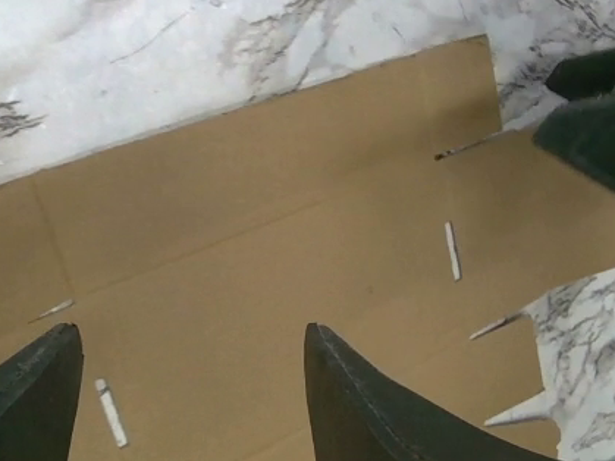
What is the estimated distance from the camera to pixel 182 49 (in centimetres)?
23.4

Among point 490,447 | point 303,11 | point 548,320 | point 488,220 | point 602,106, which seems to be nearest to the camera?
point 490,447

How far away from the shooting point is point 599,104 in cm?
20.5

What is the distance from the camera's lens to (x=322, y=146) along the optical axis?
0.887 feet

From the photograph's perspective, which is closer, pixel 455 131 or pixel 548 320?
pixel 455 131

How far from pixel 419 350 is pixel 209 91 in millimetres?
157

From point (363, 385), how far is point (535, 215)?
10.32 inches

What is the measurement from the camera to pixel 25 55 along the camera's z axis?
204 millimetres

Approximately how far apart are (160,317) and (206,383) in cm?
3.5

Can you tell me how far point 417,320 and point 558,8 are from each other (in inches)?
6.76

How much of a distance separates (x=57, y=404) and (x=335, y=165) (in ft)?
0.588

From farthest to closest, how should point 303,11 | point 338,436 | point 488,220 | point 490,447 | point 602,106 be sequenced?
point 488,220, point 303,11, point 602,106, point 338,436, point 490,447

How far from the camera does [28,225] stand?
0.685ft

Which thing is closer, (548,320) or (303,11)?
(303,11)

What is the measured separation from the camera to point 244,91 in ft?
0.817

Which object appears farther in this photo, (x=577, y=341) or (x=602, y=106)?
(x=577, y=341)

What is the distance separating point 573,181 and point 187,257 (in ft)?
0.720

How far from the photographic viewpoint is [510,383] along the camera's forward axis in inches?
13.53

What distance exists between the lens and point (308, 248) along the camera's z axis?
27.1 cm

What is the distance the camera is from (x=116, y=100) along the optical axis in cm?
22.2

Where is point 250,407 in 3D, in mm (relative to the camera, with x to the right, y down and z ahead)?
(-24, 74, 262)

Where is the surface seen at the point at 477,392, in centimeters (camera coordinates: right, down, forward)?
(8.5, 8.3, 33.3)

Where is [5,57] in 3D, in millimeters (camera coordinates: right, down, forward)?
(-100, -57, 201)
